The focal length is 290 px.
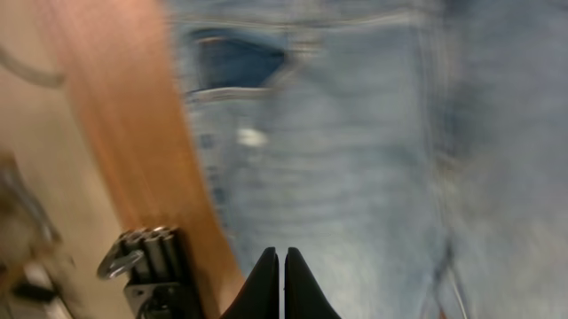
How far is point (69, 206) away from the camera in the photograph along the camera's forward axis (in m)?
0.29

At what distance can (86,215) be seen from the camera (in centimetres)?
30.0

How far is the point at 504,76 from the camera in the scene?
242mm

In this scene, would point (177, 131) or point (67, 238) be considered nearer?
point (177, 131)

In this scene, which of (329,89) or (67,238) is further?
(67,238)

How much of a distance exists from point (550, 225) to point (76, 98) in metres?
0.48

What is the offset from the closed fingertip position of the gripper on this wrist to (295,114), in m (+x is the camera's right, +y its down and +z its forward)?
(0.010, -0.073, 0.152)

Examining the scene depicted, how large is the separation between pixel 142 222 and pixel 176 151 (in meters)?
0.09

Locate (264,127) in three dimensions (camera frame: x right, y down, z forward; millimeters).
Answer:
(-17, -29, 252)

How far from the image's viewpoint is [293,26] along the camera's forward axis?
22.2 centimetres

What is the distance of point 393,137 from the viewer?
0.857ft

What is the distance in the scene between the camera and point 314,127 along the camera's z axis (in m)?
0.25

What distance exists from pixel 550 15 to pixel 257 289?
30.2cm

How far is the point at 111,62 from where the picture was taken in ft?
0.76

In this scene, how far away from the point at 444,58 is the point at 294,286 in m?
0.24

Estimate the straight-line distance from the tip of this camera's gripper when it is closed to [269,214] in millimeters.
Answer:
198

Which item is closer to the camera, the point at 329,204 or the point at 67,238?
the point at 329,204

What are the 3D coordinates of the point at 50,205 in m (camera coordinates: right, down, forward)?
(-0.243, 0.046, 0.294)

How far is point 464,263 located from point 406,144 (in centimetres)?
17.1

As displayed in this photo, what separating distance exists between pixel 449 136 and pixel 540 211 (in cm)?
14.2

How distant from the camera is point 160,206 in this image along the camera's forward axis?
28.5cm

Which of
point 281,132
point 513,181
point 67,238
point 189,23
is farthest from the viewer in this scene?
point 67,238

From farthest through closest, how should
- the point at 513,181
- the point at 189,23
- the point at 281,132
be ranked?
the point at 513,181
the point at 281,132
the point at 189,23

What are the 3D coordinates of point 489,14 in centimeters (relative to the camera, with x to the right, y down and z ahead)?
(16.0, -11.4, 22.3)

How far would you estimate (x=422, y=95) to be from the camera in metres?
0.25

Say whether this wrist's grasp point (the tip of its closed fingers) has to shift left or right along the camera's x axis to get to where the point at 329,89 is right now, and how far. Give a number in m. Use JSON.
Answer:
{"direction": "right", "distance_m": 0.038}

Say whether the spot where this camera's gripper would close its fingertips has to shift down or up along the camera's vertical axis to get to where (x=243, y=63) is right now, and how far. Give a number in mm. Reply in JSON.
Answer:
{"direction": "up", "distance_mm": 111}
